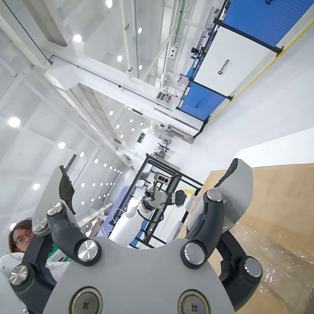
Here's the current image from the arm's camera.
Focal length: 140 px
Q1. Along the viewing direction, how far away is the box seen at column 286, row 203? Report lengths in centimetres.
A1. About 32.3 cm.

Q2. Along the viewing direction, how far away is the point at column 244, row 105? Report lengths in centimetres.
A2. About 262.9 cm.

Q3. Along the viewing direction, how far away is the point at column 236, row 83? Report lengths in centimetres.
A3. About 315.4 cm.

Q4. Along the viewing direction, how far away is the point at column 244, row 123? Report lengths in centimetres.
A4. About 230.9 cm.

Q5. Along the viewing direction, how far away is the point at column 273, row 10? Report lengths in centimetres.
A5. About 180.1 cm.

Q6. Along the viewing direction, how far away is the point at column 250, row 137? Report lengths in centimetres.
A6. About 195.8 cm.

